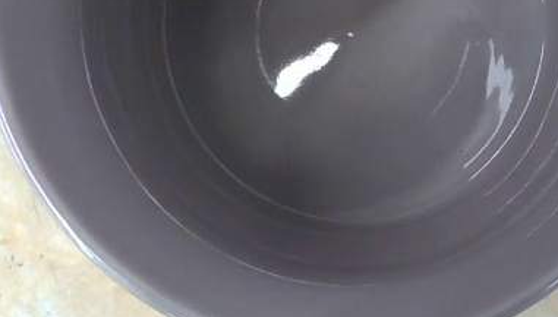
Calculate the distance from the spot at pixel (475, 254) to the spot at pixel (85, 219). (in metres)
0.054 m.
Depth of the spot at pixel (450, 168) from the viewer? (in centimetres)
11.8 cm.
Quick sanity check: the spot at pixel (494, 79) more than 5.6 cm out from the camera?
Yes.
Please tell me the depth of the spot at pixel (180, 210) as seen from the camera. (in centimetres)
9.6 cm.
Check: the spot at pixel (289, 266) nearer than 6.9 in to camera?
Yes.
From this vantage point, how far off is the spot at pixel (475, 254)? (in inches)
3.5 in.
